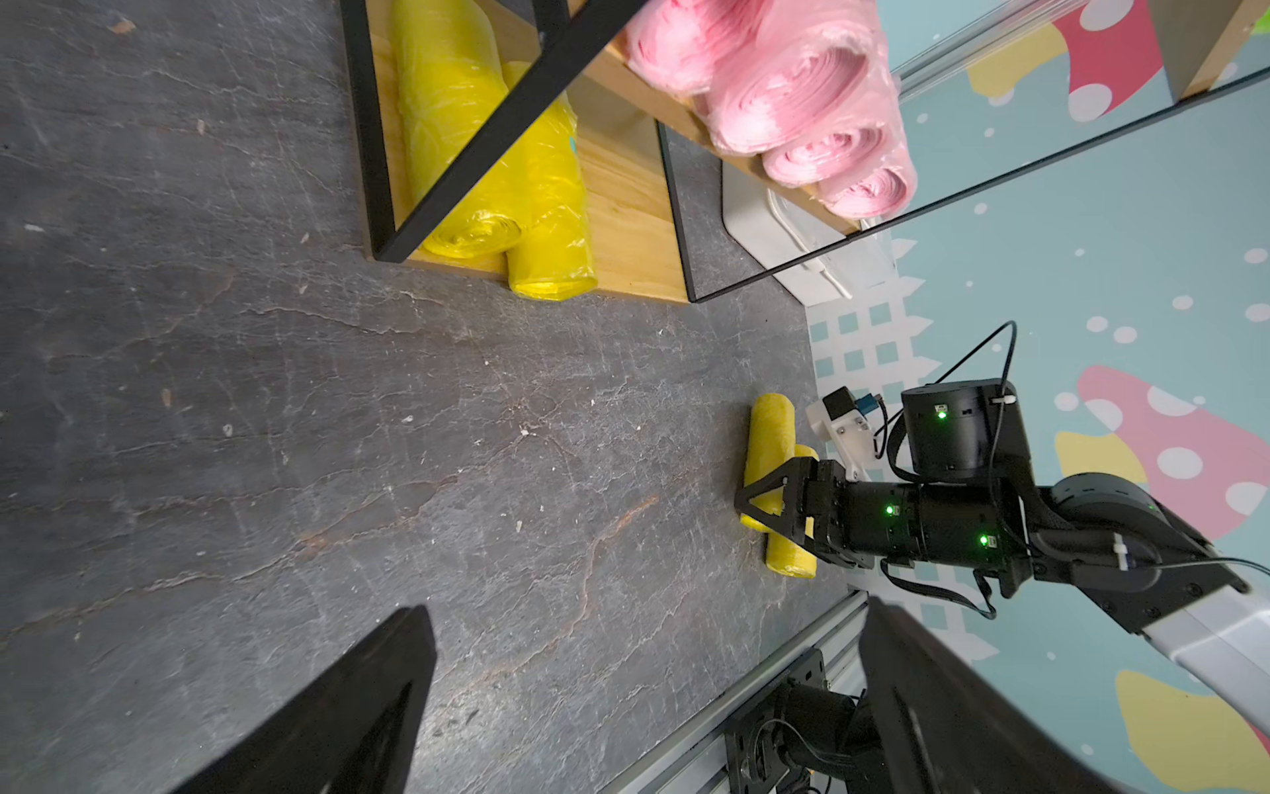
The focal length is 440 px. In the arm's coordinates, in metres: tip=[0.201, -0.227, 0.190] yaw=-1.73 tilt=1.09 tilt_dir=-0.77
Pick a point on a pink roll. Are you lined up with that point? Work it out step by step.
Pink roll: at (787, 81)
Going straight down, the gripper lands at: (364, 592)
Offset right in the picture: about 0.047 m
Offset up in the picture: about 0.172 m
Picture right, in the arm's axes = (cos(yaw), sin(yaw)) = (cos(-1.73), sin(-1.73)) = (-0.159, -0.987)
Picture up, in the arm's axes = (-sin(yaw), cos(yaw)) = (0.987, -0.159)
Move = offset right * picture right + offset up * picture up = 0.047 * (-0.159, -0.987) + 0.172 * (0.987, -0.159) = (0.162, -0.074) m
Target = tip + move = (0.201, -0.227) + (0.162, -0.074) = (0.363, -0.301) m
Distance to move = sqrt(0.162^2 + (-0.074)^2) = 0.178 m
Lined up (within 0.02 m)? 0.178 >= 0.02, so no
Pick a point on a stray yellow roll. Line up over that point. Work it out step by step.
Stray yellow roll: at (769, 453)
Going straight down, the gripper lands at: (364, 592)
Offset right in the picture: about 0.339 m
Offset up in the picture: about 0.106 m
Picture right, in the arm's axes = (cos(yaw), sin(yaw)) = (cos(-1.73), sin(-1.73)) = (-0.159, -0.987)
Picture up, in the arm's axes = (-sin(yaw), cos(yaw)) = (0.987, -0.159)
Move = offset right * picture right + offset up * picture up = 0.339 * (-0.159, -0.987) + 0.106 * (0.987, -0.159) = (0.051, -0.351) m
Target = tip + move = (0.201, -0.227) + (0.051, -0.351) = (0.252, -0.578) m
Distance to move = sqrt(0.051^2 + (-0.351)^2) = 0.355 m
Lined up to begin with (within 0.02 m)? 0.355 >= 0.02, so no
